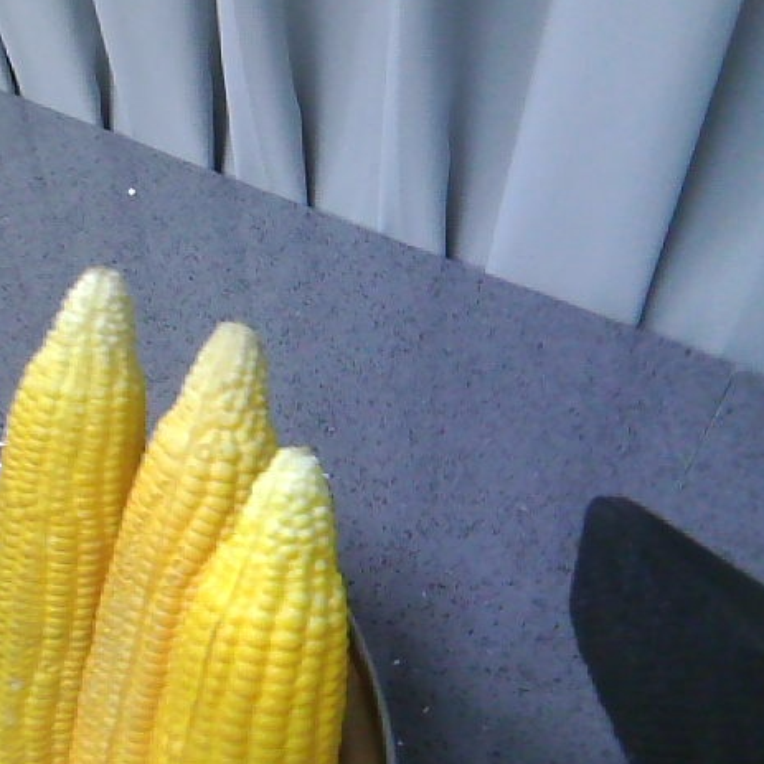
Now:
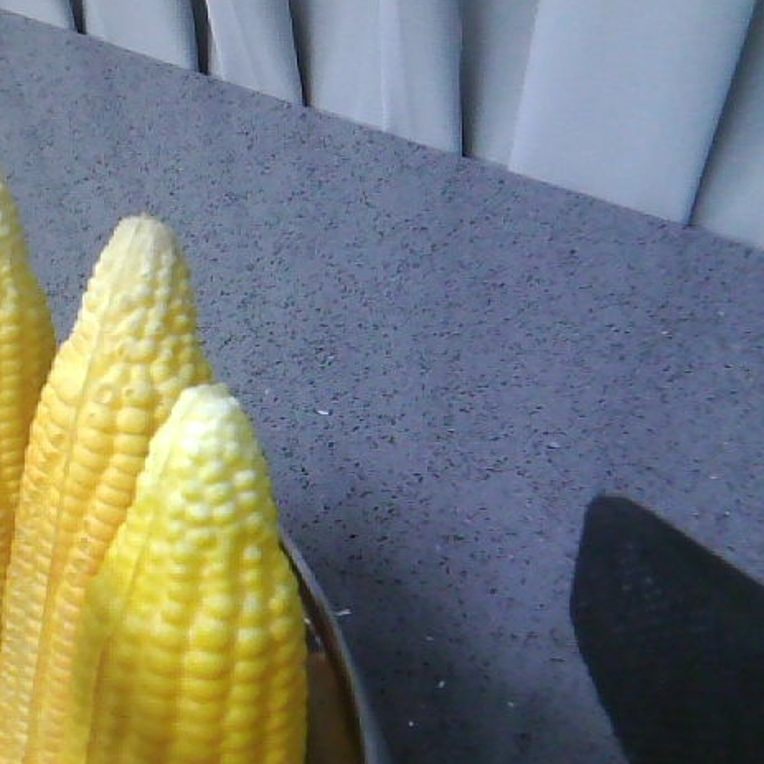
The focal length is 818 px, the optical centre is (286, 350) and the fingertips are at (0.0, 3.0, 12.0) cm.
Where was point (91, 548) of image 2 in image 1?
[183, 567]
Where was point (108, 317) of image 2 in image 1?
[207, 395]
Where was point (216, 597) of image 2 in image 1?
[296, 594]
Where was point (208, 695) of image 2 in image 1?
[287, 663]
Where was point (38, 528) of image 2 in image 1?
[140, 552]
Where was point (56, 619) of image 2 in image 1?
[148, 623]
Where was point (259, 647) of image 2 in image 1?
[322, 631]
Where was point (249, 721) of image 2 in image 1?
[312, 685]
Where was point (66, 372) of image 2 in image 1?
[172, 434]
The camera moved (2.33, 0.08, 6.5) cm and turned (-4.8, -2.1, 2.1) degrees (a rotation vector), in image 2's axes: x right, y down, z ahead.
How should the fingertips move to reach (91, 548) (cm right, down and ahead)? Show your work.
Same point in image 1: (183, 567)
Lens distortion: small
Without the rotation = (183, 567) rotated by (4.8, 2.1, -2.1) degrees = (222, 497)
Disparity in x = 222 - 91 = 131 px
Pixels from centre = 222 - 286 = -64 px
Depth = (focal length · move right - pixels from centre · move ahead) / disparity = (818 · 2.33 - (-64) · 6.5) / 131 = (1905.94 - (-416)) / 131 = 2321.94 / 131 = 17.7 cm
Right of the camera = (x - centre x) · depth / focal length = (91 - 286) · 17.7 / 818 = -4.2 cm
Down from the camera = (y - centre y) · depth / focal length = (548 - 350) · 17.7 / 818 = 4.3 cm
Offset = (right, down, depth) - fingertips = (-4.2, 4.3, 17.7) - (0.0, 3.0, 12.0) = (-4.2, 1.3, 5.7) cm
Between the fingers? no
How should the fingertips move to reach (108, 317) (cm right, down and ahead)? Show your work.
Same point in image 1: (207, 395)
Lens distortion: small
Without the rotation = (207, 395) rotated by (4.8, 2.1, -2.1) degrees = (238, 329)
Disparity in x = 238 - 108 = 130 px
Pixels from centre = 238 - 286 = -48 px
Depth = (focal length · move right - pixels from centre · move ahead) / disparity = (818 · 2.33 - (-48) · 6.5) / 130 = (1905.94 - (-312)) / 130 = 2217.94 / 130 = 17.1 cm
Right of the camera = (x - centre x) · depth / focal length = (108 - 286) · 17.1 / 818 = -3.7 cm
Down from the camera = (y - centre y) · depth / focal length = (317 - 350) · 17.1 / 818 = -0.7 cm
Offset = (right, down, depth) - fingertips = (-3.7, -0.7, 17.1) - (0.0, 3.0, 12.0) = (-3.7, -3.7, 5.1) cm
Between the fingers? no
